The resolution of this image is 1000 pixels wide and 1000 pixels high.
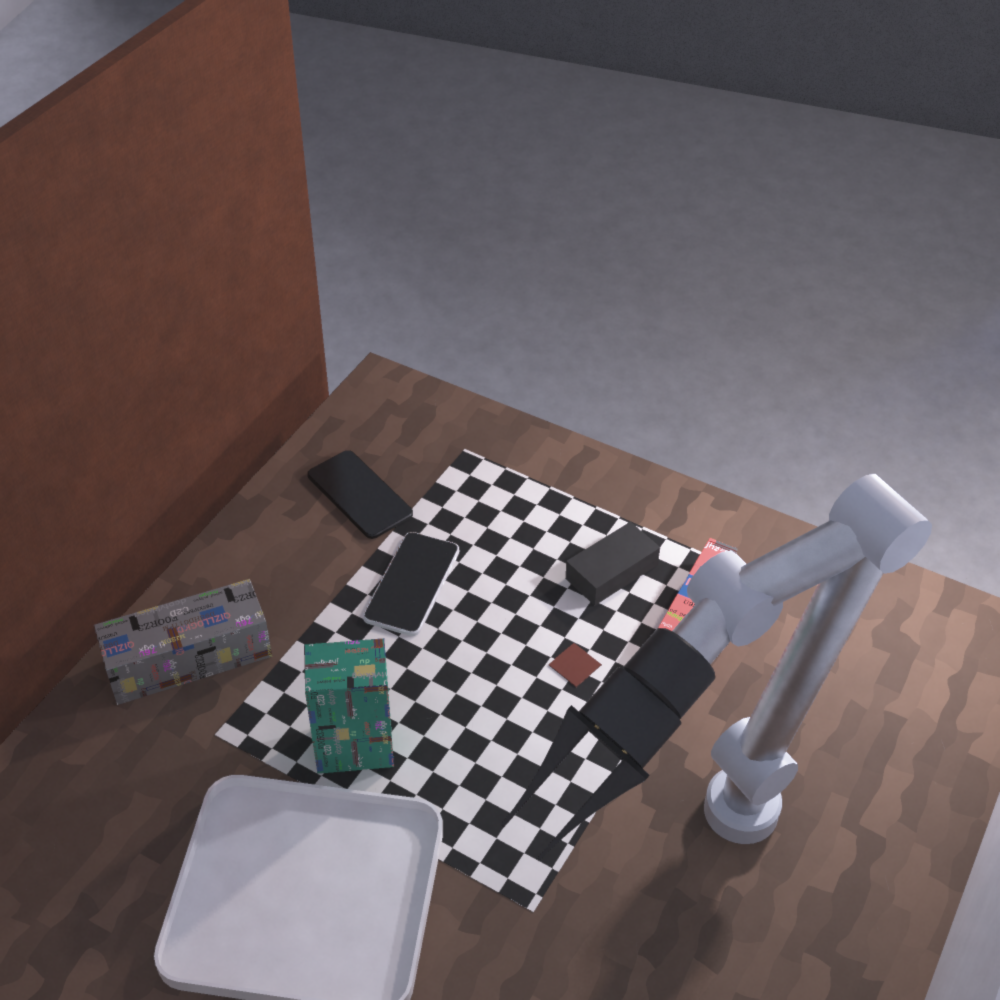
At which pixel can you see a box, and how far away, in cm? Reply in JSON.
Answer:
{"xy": [183, 641], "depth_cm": 165.4}

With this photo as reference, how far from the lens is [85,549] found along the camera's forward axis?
5.943ft

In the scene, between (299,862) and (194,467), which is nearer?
(299,862)

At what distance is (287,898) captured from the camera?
1.506 metres

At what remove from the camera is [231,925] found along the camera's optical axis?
148.5 cm

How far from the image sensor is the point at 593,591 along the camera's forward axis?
5.807ft

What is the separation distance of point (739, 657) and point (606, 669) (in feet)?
0.542

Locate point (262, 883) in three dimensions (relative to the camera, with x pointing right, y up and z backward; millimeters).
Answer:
(-254, -411, -1518)

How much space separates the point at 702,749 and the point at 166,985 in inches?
25.29

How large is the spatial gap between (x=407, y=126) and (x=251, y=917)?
9.760ft

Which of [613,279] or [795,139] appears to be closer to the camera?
[613,279]

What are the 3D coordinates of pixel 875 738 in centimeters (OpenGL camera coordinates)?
(43.9, -27.9, -165.7)

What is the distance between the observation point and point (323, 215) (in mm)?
3760

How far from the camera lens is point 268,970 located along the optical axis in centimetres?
145.2

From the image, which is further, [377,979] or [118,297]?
[118,297]

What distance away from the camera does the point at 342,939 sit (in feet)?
4.842

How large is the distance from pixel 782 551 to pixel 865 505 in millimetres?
90

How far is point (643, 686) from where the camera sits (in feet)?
4.341

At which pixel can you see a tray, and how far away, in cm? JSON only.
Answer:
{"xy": [301, 893], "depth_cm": 151.0}
